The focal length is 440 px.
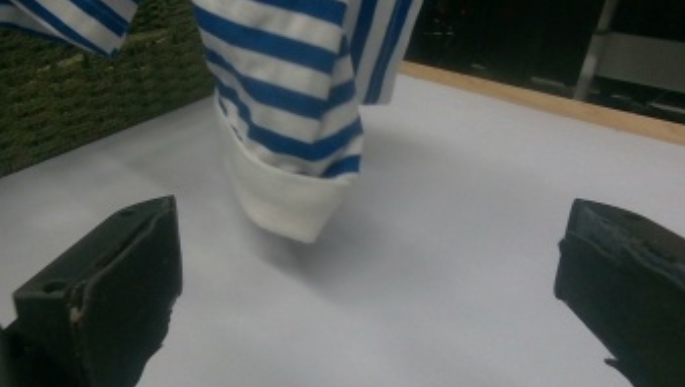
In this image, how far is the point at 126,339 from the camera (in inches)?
2.73

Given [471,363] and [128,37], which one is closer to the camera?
[471,363]

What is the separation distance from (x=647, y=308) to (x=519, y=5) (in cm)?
183.5

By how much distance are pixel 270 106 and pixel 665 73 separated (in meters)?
1.709

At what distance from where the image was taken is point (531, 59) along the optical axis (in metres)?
1.699

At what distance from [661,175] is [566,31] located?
146.5 cm

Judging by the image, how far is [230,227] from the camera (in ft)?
0.927

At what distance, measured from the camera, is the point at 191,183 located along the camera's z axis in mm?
322

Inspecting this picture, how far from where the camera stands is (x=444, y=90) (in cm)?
46.5

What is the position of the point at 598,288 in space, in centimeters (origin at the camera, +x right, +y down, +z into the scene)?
(4.6, 1.7, 8.0)

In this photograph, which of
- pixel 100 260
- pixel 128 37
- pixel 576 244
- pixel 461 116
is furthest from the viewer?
pixel 461 116

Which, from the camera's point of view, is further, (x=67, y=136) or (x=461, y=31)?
(x=461, y=31)

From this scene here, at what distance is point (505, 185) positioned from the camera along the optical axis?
321 millimetres

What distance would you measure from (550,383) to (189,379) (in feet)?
0.527

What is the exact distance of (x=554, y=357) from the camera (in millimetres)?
207

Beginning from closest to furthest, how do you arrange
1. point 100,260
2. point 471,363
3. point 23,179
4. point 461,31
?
point 100,260 < point 471,363 < point 23,179 < point 461,31

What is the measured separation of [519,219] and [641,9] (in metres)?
1.562

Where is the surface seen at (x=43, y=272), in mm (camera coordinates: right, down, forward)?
(-44, 12, 63)

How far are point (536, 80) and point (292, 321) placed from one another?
175.5cm

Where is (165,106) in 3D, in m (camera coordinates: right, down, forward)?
(-0.169, -0.083, 0.412)

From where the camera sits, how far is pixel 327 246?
26.9cm

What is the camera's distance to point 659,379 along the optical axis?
6.9 cm
